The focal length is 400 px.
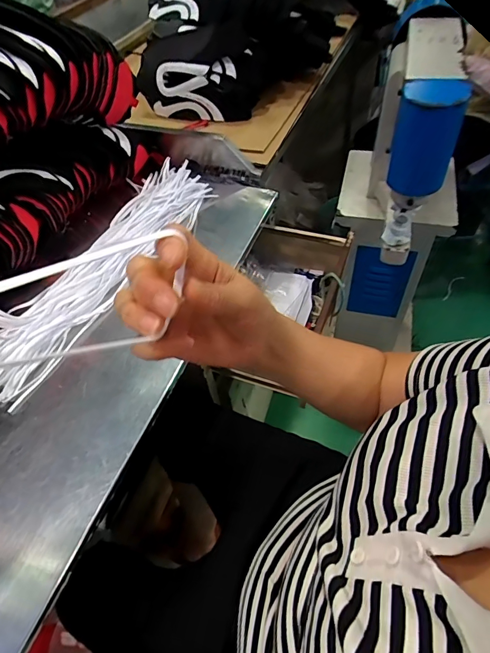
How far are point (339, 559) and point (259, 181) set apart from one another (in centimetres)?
70.5

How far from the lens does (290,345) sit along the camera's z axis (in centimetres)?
34.5

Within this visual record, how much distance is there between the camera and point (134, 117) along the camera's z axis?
100.3 cm

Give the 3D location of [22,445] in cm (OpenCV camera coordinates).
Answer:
(-28.6, 15.4, 51.4)

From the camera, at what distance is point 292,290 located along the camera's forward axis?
0.769 metres

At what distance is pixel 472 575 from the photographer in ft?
0.706

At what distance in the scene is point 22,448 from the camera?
1.675 ft

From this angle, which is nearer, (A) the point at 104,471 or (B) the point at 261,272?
(A) the point at 104,471

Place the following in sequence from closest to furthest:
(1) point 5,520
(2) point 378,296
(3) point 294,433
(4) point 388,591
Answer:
(4) point 388,591 < (1) point 5,520 < (3) point 294,433 < (2) point 378,296

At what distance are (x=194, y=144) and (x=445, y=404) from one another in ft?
2.399

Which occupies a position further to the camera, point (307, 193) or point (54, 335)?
point (307, 193)

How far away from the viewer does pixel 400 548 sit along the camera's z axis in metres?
0.243

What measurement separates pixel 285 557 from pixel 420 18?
89.4cm

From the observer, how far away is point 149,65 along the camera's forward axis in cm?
90.0

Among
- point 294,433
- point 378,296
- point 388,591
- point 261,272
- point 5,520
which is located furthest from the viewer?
point 378,296

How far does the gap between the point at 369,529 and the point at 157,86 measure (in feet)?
3.281

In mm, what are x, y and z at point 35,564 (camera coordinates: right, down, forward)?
(-229, 260, 435)

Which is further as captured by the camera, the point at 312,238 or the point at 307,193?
the point at 307,193

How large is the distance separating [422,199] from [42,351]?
652 mm

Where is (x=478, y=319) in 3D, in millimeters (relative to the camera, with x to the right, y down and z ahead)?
(876, -25, 1496)

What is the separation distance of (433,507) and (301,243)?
2.115 ft

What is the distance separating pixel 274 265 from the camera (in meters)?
0.861

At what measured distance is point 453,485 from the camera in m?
0.254
